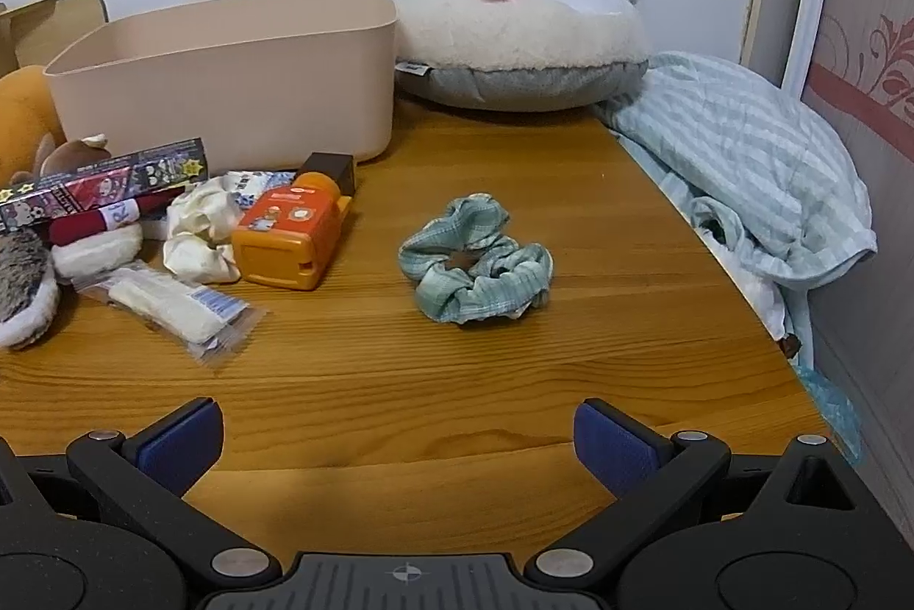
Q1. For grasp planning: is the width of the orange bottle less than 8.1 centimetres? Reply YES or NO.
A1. YES

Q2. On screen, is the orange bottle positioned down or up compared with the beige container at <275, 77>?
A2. down

